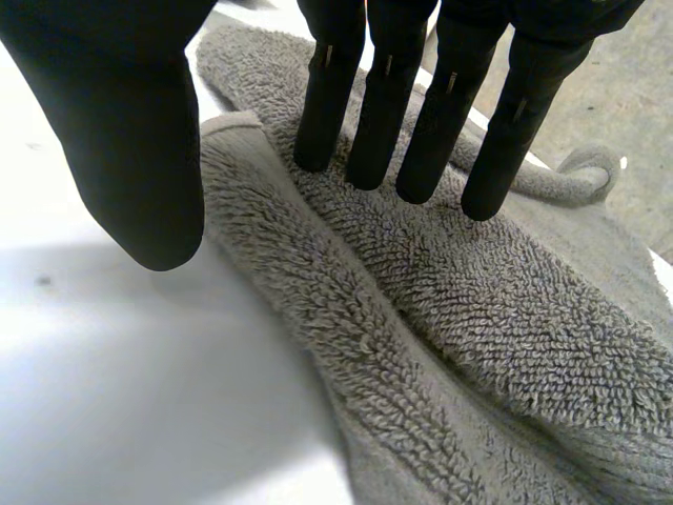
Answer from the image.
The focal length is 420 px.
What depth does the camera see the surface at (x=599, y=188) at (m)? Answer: 0.421 m
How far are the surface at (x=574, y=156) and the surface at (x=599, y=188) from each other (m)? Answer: 0.072 m
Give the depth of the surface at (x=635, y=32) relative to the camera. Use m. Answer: 0.573 m
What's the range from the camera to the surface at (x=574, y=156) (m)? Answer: 0.476 m
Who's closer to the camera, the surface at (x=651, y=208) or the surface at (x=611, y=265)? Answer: the surface at (x=611, y=265)
